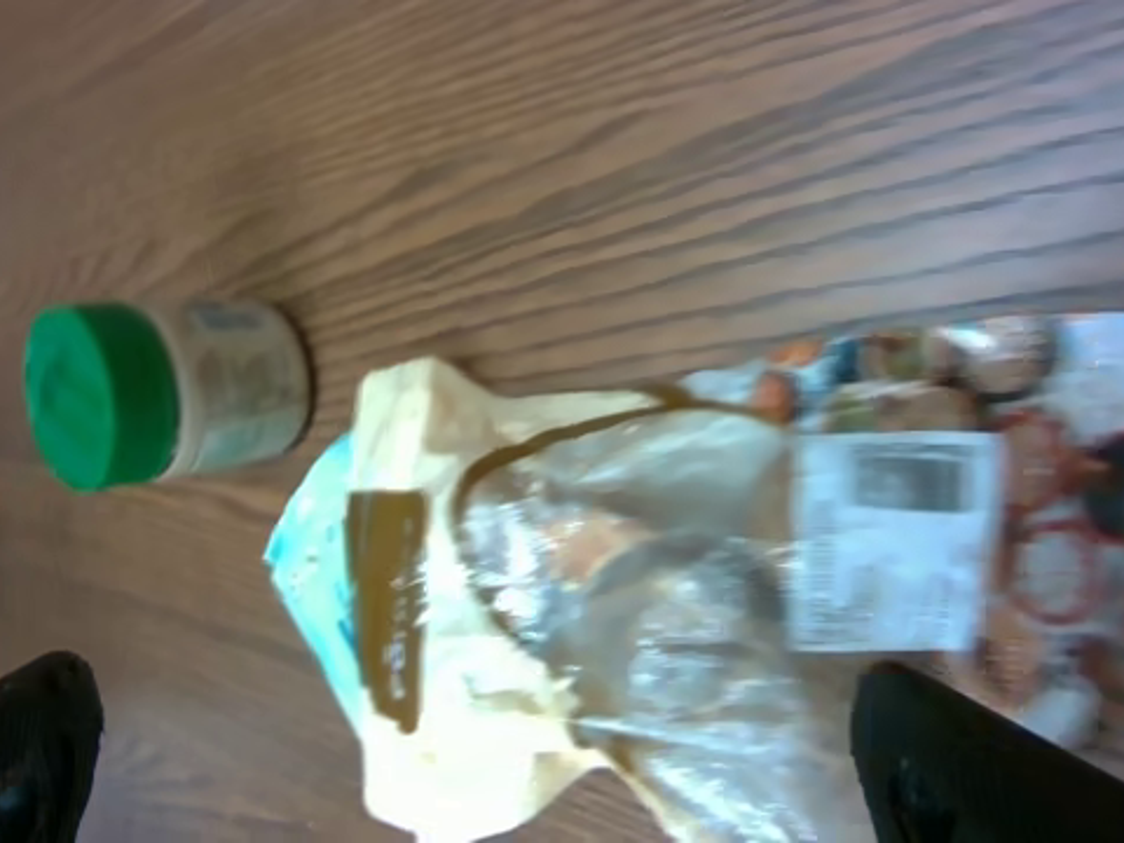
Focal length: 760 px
For someone facing the lens head-on, which arm, left or right, could reach the jar without crossing their body?
Right.

If the hand sits mid-frame, which side of it, right or left, has more room to spare because of the jar?
Right.

